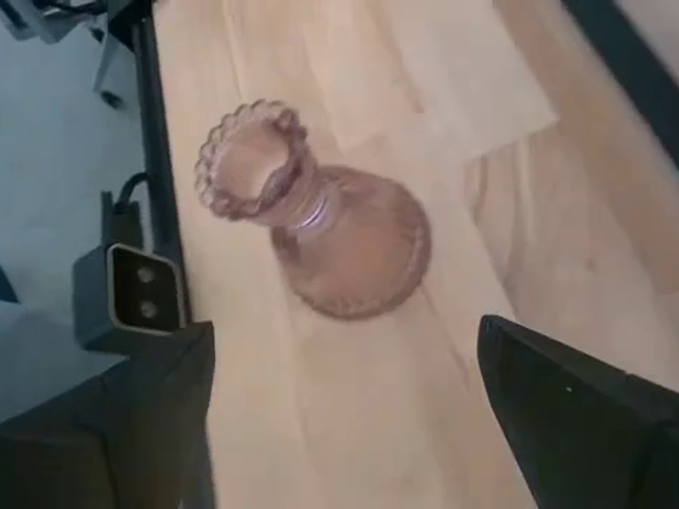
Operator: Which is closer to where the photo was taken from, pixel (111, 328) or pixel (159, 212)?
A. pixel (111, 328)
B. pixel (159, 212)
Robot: A
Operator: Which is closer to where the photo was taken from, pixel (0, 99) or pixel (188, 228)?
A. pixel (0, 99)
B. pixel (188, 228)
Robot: B
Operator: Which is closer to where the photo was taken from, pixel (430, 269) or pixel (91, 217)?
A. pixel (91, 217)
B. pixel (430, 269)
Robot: B
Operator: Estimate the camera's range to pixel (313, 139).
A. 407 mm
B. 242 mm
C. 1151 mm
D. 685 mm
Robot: B
